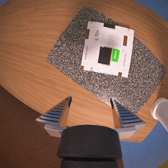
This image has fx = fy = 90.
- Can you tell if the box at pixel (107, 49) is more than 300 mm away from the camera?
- no
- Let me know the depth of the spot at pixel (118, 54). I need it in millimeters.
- roughly 196 mm
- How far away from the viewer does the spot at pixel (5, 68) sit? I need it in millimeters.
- roughly 311 mm
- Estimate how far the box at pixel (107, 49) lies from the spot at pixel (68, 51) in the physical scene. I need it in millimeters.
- roughly 119 mm
